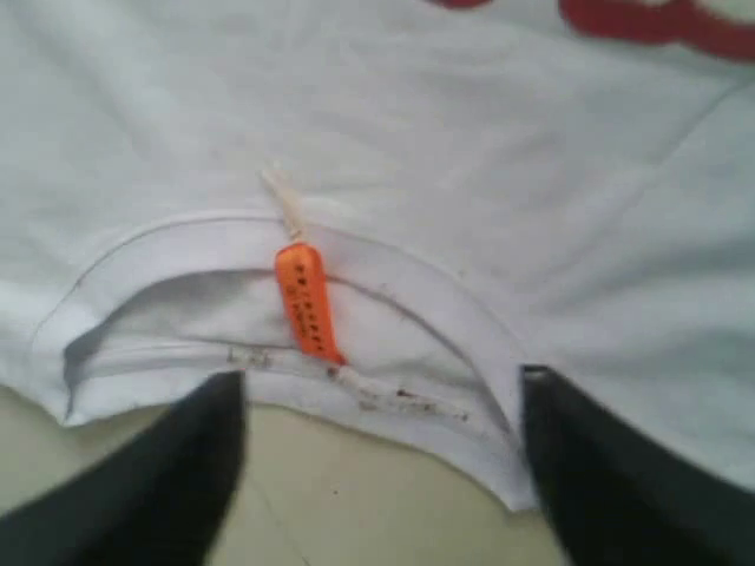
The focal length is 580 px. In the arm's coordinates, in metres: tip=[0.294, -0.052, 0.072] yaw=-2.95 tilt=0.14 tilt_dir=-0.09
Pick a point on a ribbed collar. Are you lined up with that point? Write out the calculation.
Ribbed collar: at (401, 265)
Where the gripper would land: (413, 268)
Gap right in the image ≈ -0.005 m
Gap up in the image ≈ 0.001 m
Image right, in the arm's axes = (cos(yaw), sin(yaw)) = (cos(-2.95), sin(-2.95)) = (-0.982, -0.190)
Image up, in the arm's axes = (-sin(yaw), cos(yaw)) = (0.190, -0.982)
Move = gap right * image right + gap up * image up = -0.005 * (-0.982, -0.190) + 0.001 * (0.190, -0.982) = (0.005, 0.000) m
Target = tip + move = (0.294, -0.052) + (0.005, 0.000) = (0.299, -0.052) m
Distance to move = sqrt(0.005^2 + 0.000^2) = 0.005 m
Lined up (within 0.02 m)? 0.005 < 0.02, so yes
